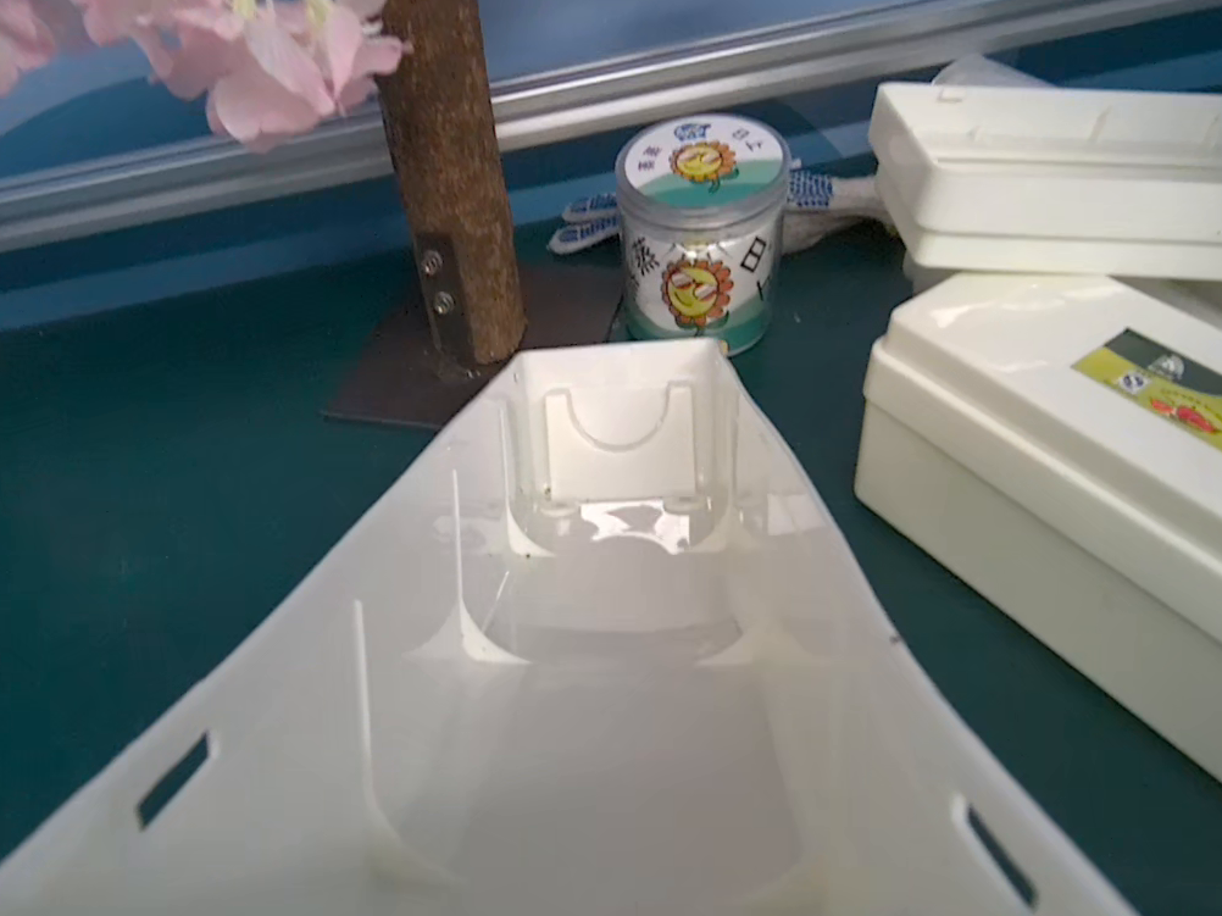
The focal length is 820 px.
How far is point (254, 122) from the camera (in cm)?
18.0
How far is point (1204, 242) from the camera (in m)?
0.278
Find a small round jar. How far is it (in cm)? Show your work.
Location: (699, 171)
Edges: (623, 222), (780, 240)
Size in pixels = sqrt((780 - 623)^2 + (240 - 222)^2) = 158 px
Physical size ≈ 7.5 cm
Distance = focal length * physical size / size in pixels = 820 * 7.5 / 158 = 38.9 cm
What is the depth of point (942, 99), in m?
0.322
